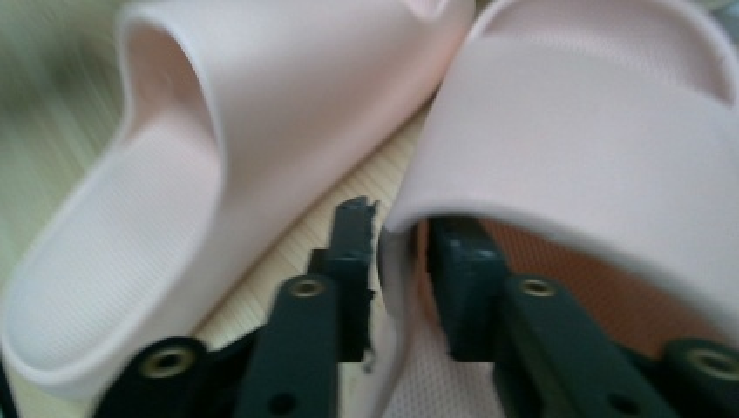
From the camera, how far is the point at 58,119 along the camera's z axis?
0.24m

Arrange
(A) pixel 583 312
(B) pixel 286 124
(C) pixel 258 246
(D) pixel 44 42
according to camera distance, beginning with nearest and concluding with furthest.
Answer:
1. (A) pixel 583 312
2. (B) pixel 286 124
3. (C) pixel 258 246
4. (D) pixel 44 42

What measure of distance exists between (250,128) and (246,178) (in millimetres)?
20

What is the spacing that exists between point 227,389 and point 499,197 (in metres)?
0.06

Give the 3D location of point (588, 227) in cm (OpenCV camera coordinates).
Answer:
(4.2, 0.4, 7.3)

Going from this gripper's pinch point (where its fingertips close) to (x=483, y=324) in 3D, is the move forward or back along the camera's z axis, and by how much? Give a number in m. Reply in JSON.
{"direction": "back", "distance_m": 0.035}

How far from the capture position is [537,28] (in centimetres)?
16.2

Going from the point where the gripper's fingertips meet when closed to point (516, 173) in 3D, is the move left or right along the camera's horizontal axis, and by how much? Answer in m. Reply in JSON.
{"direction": "right", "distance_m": 0.021}

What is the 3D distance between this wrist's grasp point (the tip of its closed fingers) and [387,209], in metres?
0.05

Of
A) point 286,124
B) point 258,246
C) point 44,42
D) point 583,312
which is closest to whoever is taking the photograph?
point 583,312

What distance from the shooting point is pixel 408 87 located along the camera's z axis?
0.16 m

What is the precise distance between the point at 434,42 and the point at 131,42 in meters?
0.12

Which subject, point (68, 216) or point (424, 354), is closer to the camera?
point (424, 354)

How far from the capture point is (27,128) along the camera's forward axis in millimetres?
249

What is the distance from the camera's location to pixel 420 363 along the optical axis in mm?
113

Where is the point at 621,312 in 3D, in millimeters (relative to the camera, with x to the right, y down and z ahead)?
(72, 30, 108)

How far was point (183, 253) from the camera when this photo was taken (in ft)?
0.48

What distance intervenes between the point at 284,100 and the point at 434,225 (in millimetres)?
74

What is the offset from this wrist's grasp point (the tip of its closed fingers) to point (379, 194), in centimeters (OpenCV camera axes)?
(-0.4, -1.3, 5.7)

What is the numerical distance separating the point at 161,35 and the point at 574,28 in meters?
0.16

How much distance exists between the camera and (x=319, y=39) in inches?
5.18

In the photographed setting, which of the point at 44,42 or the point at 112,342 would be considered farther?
the point at 44,42

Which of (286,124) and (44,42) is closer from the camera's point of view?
(286,124)

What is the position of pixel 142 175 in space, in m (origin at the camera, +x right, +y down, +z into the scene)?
(-0.102, -0.015, 0.170)

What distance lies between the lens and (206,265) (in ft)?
0.49

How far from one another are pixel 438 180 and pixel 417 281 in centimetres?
3.6

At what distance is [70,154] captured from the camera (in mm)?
229
